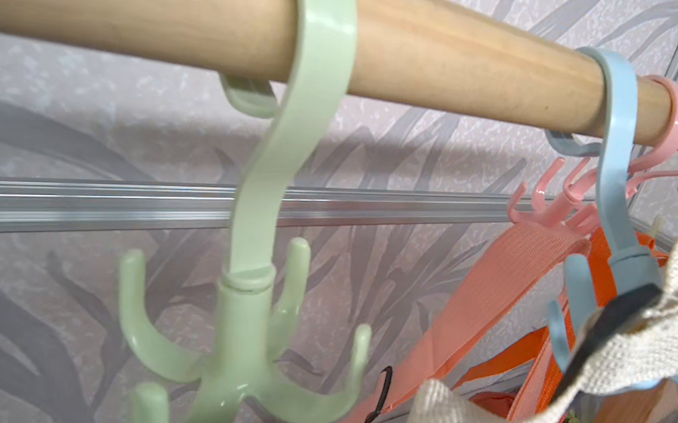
- the pale blue hook located at (616, 143) / the spot at (93, 157) distance: 39.2 cm.
- depth to the pale blue hook located at (616, 143): 13.5 cm.
- the spot at (90, 273) camera depth: 43.0 cm.
- camera depth of the spot at (93, 157): 39.1 cm.
- more remote of the spot at (15, 208) and the spot at (95, 4): The spot at (15, 208).
- depth at the spot at (477, 419): 9.0 cm.
- range to the spot at (294, 127): 9.7 cm.
- the spot at (370, 52) camera range: 9.9 cm.
